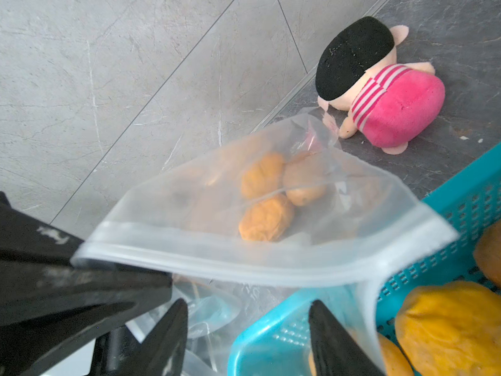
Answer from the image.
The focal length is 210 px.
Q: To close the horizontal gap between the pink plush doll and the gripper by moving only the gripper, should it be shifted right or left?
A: right
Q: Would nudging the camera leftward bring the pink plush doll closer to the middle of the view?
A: no
